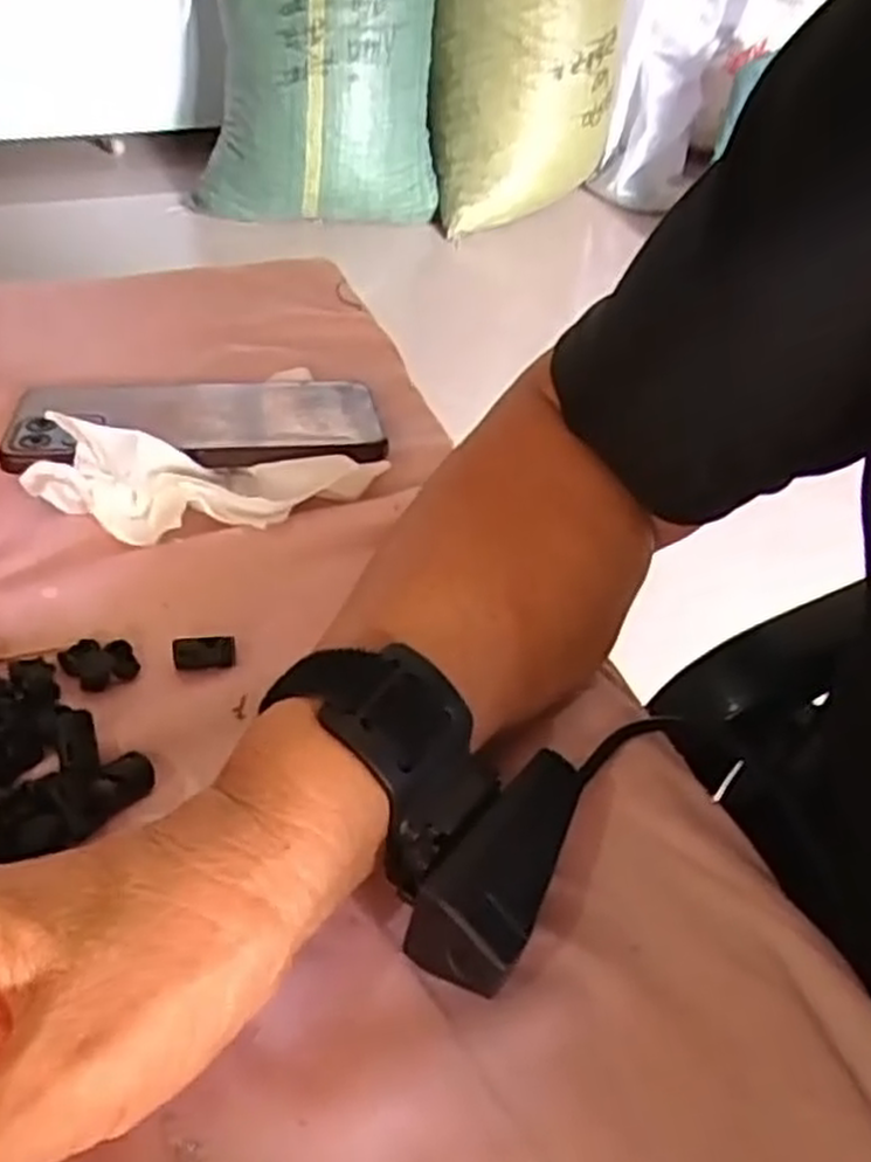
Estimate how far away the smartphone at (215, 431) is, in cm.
40.0
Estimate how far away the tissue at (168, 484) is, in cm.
35.6
